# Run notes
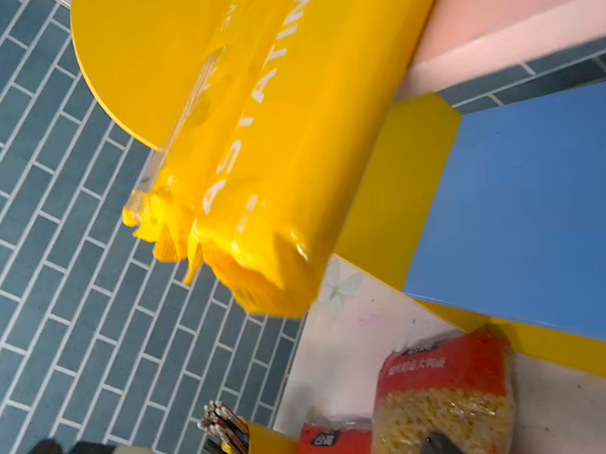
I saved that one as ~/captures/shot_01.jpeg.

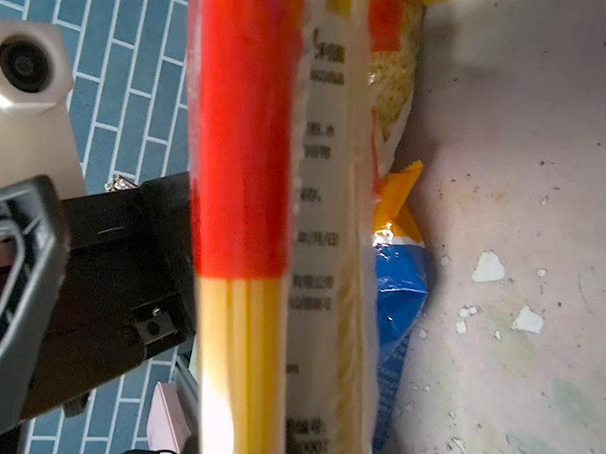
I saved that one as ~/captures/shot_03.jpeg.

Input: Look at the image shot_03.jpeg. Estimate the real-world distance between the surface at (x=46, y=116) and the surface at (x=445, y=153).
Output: about 25.7 cm
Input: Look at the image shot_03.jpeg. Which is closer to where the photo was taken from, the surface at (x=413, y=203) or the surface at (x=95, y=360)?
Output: the surface at (x=95, y=360)
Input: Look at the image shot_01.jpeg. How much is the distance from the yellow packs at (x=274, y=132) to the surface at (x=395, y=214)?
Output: about 35.1 cm
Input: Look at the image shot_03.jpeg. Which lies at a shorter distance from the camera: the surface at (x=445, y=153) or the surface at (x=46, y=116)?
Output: the surface at (x=46, y=116)
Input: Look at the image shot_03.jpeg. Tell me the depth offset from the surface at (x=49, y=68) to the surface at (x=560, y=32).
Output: about 11.9 cm
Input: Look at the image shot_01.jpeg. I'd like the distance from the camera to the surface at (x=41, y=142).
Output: about 65.3 cm
